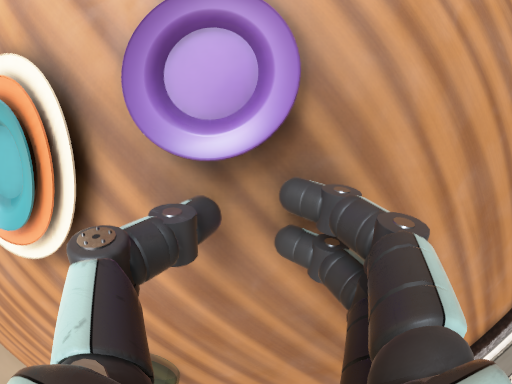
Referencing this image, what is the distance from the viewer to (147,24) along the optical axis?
0.115 m

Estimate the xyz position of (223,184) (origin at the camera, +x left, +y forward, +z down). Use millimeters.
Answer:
(21, 167, -5)

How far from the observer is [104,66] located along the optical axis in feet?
0.448

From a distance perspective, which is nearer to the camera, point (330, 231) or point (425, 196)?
point (330, 231)

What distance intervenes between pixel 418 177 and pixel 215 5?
0.581ft

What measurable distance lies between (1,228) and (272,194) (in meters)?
0.226

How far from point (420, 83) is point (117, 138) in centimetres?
20.9

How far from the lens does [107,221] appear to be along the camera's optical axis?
0.570 ft

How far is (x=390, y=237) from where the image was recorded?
82 millimetres

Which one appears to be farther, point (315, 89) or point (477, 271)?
point (477, 271)

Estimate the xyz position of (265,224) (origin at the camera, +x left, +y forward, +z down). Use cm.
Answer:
(-0.6, 17.7, 2.2)

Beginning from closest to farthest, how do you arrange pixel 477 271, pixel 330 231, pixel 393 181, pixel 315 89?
pixel 330 231 → pixel 315 89 → pixel 393 181 → pixel 477 271

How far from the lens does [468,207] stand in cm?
18.0

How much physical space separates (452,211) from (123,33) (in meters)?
0.284

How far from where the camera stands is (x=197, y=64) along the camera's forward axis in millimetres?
136

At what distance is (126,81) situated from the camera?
12.5 cm

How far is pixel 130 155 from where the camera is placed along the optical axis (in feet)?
0.518

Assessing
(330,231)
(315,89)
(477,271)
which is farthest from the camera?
(477,271)

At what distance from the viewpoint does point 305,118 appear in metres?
0.154

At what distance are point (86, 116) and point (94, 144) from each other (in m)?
0.021

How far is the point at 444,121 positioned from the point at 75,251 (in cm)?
23.2

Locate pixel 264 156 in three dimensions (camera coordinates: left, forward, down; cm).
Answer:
(-0.5, 16.1, -2.2)

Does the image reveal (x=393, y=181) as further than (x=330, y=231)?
Yes
